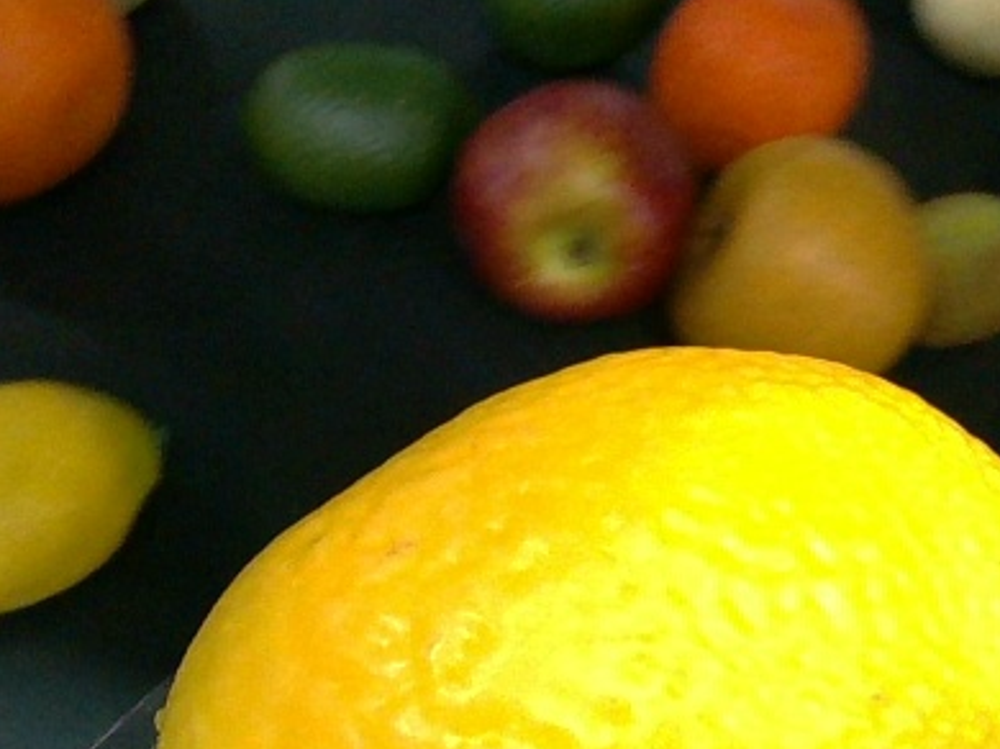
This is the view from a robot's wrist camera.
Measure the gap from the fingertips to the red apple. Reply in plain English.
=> From the fingertips, the distance to the red apple comes to 242 millimeters.
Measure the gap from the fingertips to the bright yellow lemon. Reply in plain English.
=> From the fingertips, the distance to the bright yellow lemon comes to 39 millimeters.
